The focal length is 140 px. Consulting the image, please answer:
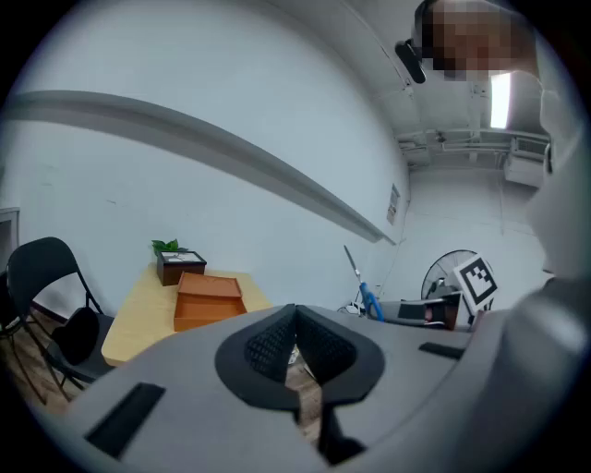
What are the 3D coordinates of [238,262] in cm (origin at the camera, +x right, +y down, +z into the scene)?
(-39.0, 17.9, 88.9)

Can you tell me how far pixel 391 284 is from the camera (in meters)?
2.130

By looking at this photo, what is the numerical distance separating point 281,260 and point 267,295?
0.314m

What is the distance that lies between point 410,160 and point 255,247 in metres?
3.076

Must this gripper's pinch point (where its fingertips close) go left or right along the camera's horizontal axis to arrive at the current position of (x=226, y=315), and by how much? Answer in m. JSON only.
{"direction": "left", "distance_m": 0.276}

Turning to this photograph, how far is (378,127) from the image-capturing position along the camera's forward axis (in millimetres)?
1341

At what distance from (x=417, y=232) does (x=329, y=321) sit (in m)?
2.912

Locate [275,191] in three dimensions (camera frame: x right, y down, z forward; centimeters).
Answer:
(-14.6, -31.0, 93.4)

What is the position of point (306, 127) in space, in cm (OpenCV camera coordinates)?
(6.4, -74.4, 80.5)

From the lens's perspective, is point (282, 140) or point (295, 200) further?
point (295, 200)

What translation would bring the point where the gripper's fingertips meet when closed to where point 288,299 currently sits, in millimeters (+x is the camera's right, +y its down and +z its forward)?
(-82, 526, 1092)

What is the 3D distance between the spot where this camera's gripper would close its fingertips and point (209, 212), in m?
0.831

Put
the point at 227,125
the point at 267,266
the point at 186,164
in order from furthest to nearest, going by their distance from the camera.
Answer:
the point at 267,266, the point at 186,164, the point at 227,125

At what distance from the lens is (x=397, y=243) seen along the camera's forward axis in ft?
7.248

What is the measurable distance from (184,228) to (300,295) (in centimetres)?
109.3

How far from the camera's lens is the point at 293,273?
1.168m

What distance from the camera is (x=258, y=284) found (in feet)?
3.281

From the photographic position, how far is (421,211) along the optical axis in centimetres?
205.7

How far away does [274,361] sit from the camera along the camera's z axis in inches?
2.80

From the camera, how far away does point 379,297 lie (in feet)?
7.223

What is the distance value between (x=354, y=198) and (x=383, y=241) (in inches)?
51.99

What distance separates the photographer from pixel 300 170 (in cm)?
84.6

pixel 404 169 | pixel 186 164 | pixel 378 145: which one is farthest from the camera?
pixel 404 169

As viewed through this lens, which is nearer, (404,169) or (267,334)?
(267,334)

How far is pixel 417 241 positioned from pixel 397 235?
1.320ft

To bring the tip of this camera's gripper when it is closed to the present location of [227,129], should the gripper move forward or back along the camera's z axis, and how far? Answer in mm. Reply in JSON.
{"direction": "forward", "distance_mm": 444}
